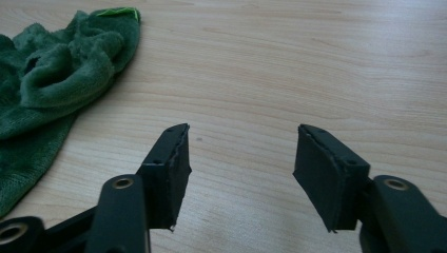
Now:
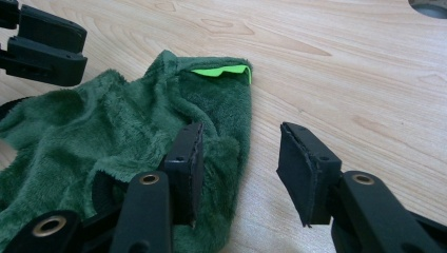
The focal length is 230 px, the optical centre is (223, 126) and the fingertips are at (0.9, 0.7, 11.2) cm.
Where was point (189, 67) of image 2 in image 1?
[93, 14]
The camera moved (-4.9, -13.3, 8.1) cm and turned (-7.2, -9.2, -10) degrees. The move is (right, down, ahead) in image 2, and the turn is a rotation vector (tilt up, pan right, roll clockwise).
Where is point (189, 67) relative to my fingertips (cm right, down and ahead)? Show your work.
Match in image 1: (93, 14)
Lens distortion: small
Corrected for the turn = (93, 14) rotated by (7.2, 9.2, 10) degrees = (154, -33)
Shift in y = -33 - 67 = -100 px
Pixels from centre = -33 - 126 = -159 px
Depth = (focal length * move down - pixels from centre * move ahead) / shift = (230 * (-13.3) - (-159) * 8.1) / (-100) = (-3059 - (-1287.9)) / (-100) = -1771.1 / (-100) = 17.7 cm
Right of the camera = (x - centre x) * depth / focal length = (189 - 223) * 17.7 / 230 = -2.6 cm
Down from the camera = (y - centre y) * depth / focal length = (67 - 126) * 17.7 / 230 = -4.5 cm
Offset = (right, down, depth) - fingertips = (-2.6, -4.5, 17.7) - (0.9, 0.7, 11.2) = (-3.5, -5.2, 6.5) cm
If I closed now, would that point be between the fingertips? no
